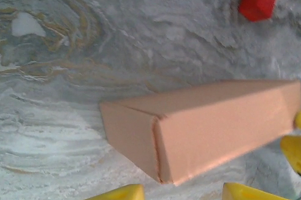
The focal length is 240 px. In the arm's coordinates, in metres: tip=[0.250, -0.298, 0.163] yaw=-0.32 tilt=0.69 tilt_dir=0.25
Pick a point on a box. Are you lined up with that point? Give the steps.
Box: pixel (206, 127)
Where the gripper would land if lowered vertically: (87, 132)
Gap right in the picture: about 0.047 m
Gap up in the picture: about 0.016 m
Picture right, in the arm's axes = (cos(yaw), sin(yaw)) = (cos(-0.32), sin(-0.32)) = (0.949, -0.315)
Picture up, in the arm's axes = (-sin(yaw), cos(yaw)) = (0.315, 0.949)
Move = gap right * picture right + gap up * picture up = 0.047 * (0.949, -0.315) + 0.016 * (0.315, 0.949) = (0.050, 0.000) m
Target = tip + move = (0.250, -0.298) + (0.050, 0.000) = (0.300, -0.298) m
Length of the move = sqrt(0.050^2 + 0.000^2) = 0.050 m
Lined up (within 0.02 m)? 0.050 >= 0.02, so no
